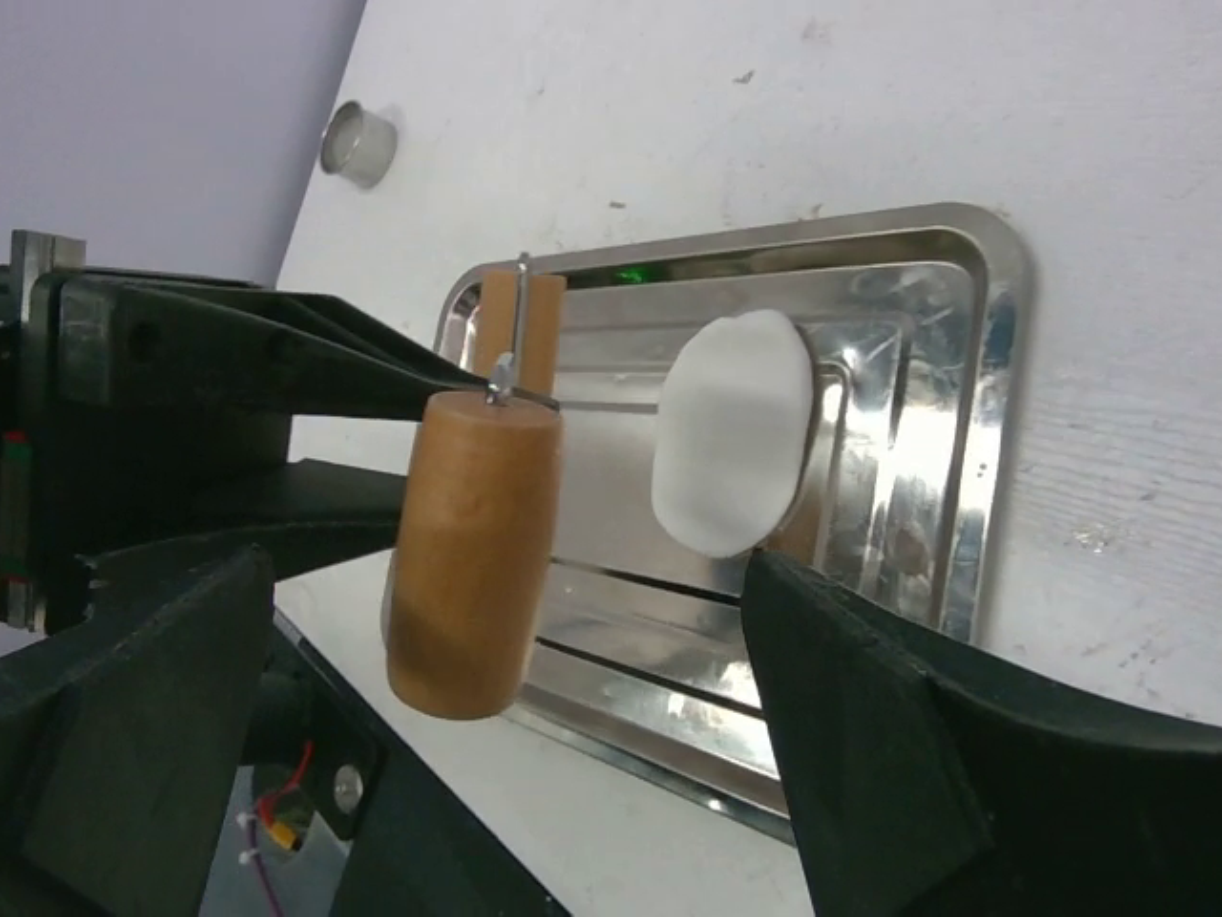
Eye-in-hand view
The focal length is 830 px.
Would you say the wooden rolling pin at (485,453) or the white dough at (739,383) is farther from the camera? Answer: The white dough.
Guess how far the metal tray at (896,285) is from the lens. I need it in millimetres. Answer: 343 mm.
